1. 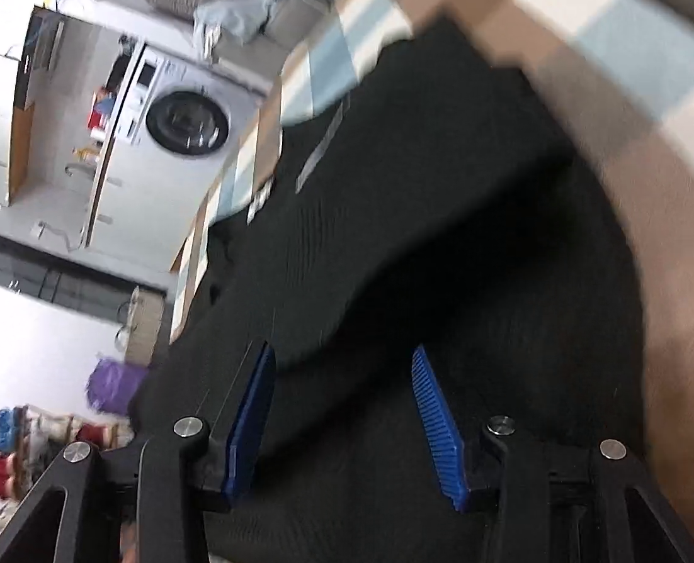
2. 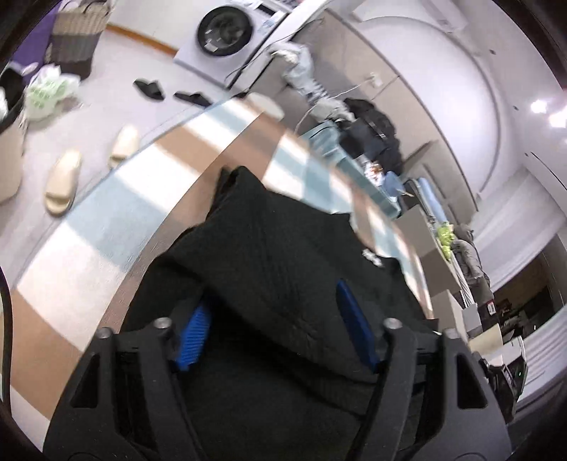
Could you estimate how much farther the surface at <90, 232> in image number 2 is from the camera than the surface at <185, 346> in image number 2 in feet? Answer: My estimate is 0.2 feet.
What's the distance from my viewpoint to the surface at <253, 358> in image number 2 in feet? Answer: The depth is 0.5 feet.
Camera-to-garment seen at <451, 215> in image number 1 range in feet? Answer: 0.4 feet, roughly.
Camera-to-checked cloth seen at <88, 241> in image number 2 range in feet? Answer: That's 0.4 feet.
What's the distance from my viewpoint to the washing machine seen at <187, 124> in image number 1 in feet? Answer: Approximately 7.5 feet.
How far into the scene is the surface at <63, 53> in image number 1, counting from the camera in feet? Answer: Looks like 6.6 feet.
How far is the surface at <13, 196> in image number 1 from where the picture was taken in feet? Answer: Depth: 8.4 feet.
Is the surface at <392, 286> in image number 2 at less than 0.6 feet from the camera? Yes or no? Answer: No.
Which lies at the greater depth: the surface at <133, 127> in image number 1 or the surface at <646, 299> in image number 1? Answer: The surface at <133, 127> in image number 1 lies farther out.
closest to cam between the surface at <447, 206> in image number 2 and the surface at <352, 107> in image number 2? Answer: The nearer one is the surface at <352, 107> in image number 2.
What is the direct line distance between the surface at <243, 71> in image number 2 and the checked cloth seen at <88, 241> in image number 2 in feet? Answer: roughly 7.3 feet
